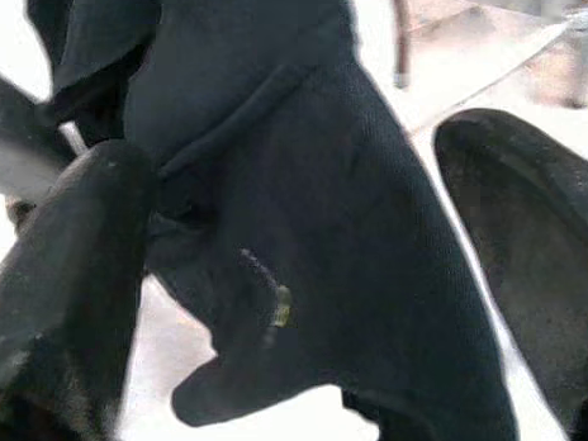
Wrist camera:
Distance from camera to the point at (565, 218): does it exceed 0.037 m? yes
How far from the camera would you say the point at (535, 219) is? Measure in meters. 0.076
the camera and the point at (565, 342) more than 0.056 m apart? yes
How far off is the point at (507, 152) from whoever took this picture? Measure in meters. 0.082
